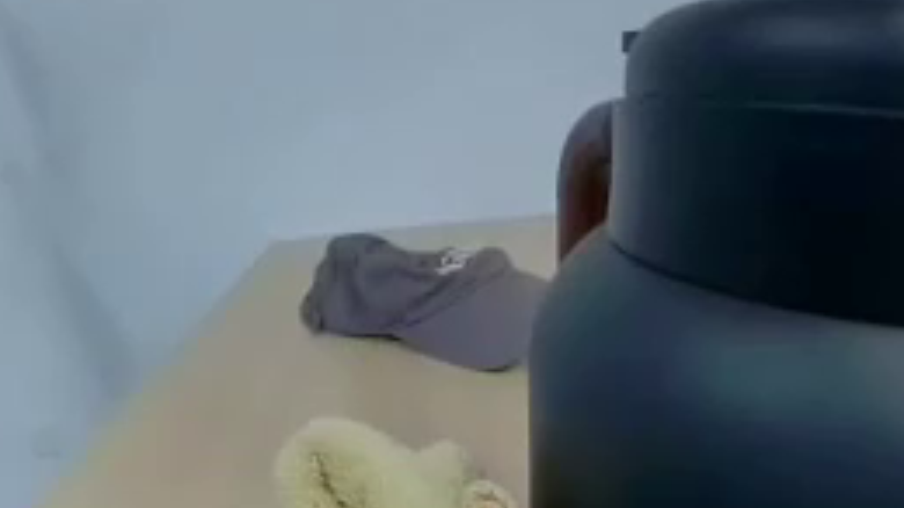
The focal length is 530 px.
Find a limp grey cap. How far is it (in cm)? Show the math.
Pixel: (464, 307)
Edge pixels: (410, 346), (434, 251)
Size in pixels = √((434 - 410)² + (346 - 251)²) = 98 px
Real size ≈ 8.8 cm
Depth = focal length × real size / size in pixels = 530 × 8.8 / 98 = 47.6 cm
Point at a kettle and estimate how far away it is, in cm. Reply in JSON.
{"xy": [811, 398], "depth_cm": 7.3}
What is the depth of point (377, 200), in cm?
90.8
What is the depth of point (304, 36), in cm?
79.4
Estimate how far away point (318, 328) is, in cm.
53.3
